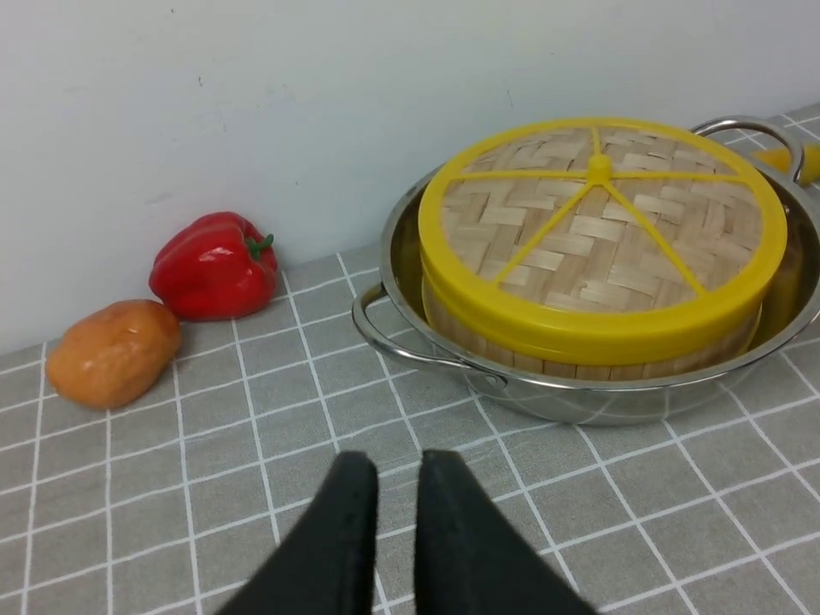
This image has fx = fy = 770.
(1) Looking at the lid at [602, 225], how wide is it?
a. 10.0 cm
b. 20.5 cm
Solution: b
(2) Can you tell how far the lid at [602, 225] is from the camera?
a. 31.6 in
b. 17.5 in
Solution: b
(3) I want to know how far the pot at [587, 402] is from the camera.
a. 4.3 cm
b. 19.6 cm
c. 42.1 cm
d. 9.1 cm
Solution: c
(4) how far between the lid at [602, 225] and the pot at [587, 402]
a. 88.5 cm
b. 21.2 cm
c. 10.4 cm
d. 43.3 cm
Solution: c
